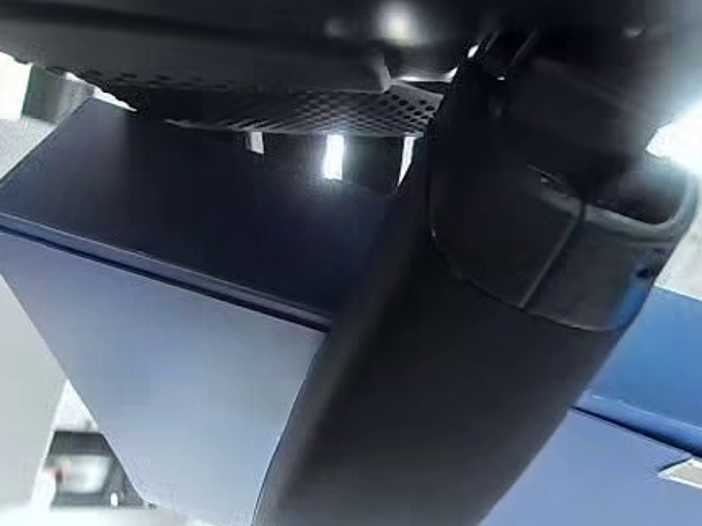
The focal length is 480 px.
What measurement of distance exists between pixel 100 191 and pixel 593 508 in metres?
0.13

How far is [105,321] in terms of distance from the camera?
10.6cm

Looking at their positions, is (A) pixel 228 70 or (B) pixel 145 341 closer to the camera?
(A) pixel 228 70

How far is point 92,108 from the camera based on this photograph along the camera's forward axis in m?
0.11

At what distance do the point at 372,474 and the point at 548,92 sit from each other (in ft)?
0.19

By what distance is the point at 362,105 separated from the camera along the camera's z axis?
80 millimetres

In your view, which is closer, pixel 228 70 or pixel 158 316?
pixel 228 70

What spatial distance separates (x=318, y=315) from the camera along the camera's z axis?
3.45 inches

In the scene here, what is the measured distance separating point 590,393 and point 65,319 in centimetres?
10.7

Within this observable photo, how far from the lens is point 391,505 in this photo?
7.5 centimetres

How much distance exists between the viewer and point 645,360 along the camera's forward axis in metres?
0.09

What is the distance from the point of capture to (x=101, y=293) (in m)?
0.10

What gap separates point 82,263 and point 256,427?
61 mm

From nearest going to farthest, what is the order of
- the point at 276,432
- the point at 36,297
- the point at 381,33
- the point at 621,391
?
the point at 381,33, the point at 621,391, the point at 36,297, the point at 276,432

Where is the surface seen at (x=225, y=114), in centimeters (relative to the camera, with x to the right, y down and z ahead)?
(-2.3, -2.7, 9.0)

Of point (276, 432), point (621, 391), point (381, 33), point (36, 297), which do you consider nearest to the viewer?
point (381, 33)

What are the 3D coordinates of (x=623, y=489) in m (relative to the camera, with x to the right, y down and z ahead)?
(0.057, 0.048, 0.098)

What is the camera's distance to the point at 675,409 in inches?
3.26

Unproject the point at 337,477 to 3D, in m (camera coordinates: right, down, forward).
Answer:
(-0.002, 0.033, 0.074)

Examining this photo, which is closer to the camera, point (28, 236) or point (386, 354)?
point (386, 354)

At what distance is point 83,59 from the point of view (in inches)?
2.24
